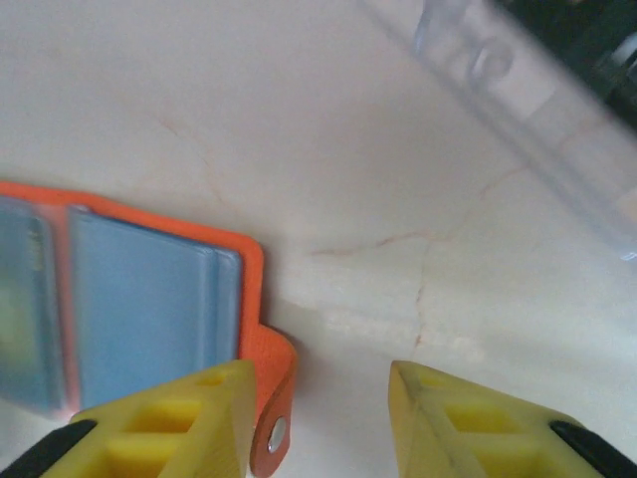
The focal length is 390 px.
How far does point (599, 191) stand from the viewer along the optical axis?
102 millimetres

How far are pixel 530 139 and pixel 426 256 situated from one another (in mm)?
42

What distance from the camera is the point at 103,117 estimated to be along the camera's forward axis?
0.431ft

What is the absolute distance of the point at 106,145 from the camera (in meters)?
0.134

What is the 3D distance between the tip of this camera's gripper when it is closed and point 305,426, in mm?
65

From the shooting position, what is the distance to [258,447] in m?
0.112

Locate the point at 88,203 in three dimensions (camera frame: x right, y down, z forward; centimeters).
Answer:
(-8.3, -1.3, 14.1)

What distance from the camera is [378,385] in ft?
0.440

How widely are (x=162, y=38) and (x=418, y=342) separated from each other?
4.90 inches

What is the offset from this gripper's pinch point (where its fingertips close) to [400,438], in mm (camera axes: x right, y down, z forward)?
(17, 9, -11)

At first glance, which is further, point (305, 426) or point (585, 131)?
point (305, 426)

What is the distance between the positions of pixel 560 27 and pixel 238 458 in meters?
0.122

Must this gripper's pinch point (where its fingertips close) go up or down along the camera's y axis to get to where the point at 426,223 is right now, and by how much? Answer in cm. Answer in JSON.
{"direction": "up", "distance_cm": 3.8}

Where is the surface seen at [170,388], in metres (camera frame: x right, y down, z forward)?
(-0.028, 0.029, 0.076)

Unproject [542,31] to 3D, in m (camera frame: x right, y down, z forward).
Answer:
(0.055, -0.050, 0.094)

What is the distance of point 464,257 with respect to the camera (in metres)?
0.115

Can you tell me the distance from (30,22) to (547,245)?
0.176 m

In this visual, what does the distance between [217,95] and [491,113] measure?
79 mm

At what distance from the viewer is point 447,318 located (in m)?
0.122

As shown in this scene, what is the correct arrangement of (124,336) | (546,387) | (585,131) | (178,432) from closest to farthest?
(178,432)
(585,131)
(546,387)
(124,336)

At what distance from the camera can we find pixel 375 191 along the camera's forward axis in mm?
116

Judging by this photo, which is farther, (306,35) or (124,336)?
(124,336)

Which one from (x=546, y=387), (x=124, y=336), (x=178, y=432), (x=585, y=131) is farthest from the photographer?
(x=124, y=336)

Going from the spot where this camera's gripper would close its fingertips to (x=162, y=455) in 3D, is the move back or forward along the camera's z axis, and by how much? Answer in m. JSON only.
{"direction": "back", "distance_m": 0.035}

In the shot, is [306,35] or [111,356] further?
[111,356]

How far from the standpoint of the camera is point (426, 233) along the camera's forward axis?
0.381 ft

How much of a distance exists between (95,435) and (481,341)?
10.5 centimetres
